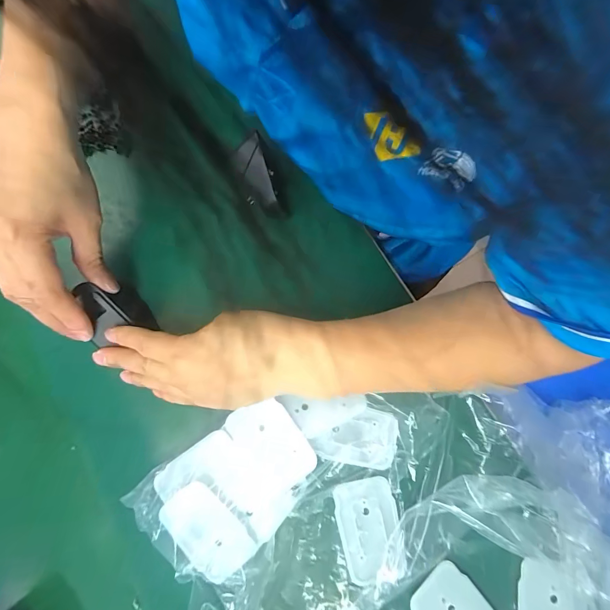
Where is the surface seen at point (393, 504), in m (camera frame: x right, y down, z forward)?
(0.067, 0.152, 0.253)

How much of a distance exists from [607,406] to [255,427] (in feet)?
1.636

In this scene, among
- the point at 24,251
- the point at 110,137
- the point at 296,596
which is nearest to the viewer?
the point at 24,251

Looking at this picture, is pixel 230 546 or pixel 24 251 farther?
pixel 230 546

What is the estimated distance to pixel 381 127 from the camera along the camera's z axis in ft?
0.535

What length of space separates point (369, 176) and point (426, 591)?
292mm

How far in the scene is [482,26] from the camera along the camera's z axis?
123 millimetres

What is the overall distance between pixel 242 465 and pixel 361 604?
129 millimetres

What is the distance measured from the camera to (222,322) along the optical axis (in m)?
0.212

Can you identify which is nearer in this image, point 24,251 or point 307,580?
point 24,251

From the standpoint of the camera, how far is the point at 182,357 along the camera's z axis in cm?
20.6

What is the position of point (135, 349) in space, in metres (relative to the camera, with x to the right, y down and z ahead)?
(-0.118, 0.031, 0.234)

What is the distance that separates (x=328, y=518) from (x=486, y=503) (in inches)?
4.38

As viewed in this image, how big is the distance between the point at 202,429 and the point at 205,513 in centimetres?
5.8

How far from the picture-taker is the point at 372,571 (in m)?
0.241

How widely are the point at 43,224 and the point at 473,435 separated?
1.095 ft

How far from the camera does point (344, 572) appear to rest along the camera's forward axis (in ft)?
0.805

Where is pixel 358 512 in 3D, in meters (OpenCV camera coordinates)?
(0.041, 0.158, 0.254)

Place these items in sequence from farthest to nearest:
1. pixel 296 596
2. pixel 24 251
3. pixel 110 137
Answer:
pixel 110 137 → pixel 296 596 → pixel 24 251

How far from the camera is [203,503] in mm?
245

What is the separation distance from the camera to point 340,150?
0.675ft

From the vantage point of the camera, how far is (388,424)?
0.851 ft

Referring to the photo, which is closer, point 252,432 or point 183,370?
point 183,370
